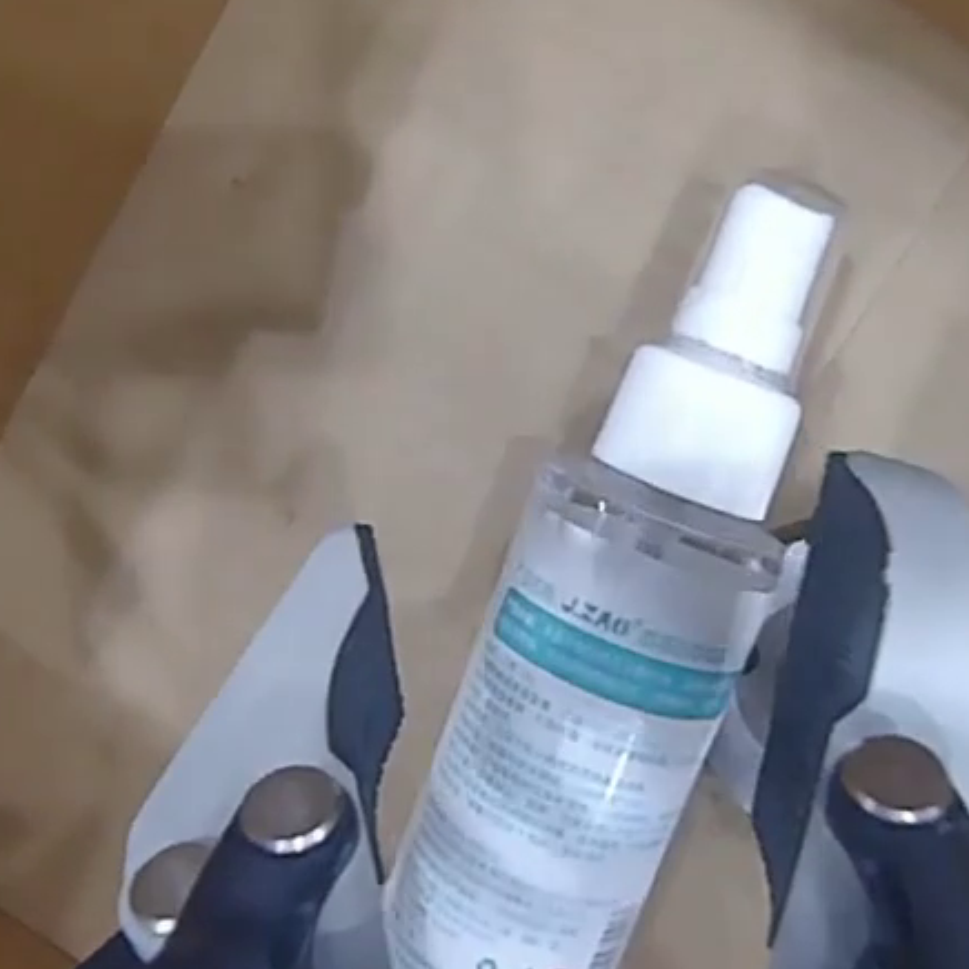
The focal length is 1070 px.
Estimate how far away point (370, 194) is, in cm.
17.3
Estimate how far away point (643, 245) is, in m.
0.169
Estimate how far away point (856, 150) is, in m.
0.163
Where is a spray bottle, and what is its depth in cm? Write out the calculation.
Pixel: (638, 563)
Edges: (501, 582), (738, 673)
Size in pixels = sqrt((738 - 501)^2 + (673 - 582)^2) = 254 px
Actual size ≈ 3.5 cm
Depth = focal length * actual size / size in pixels = 1070 * 3.5 / 254 = 14.7 cm
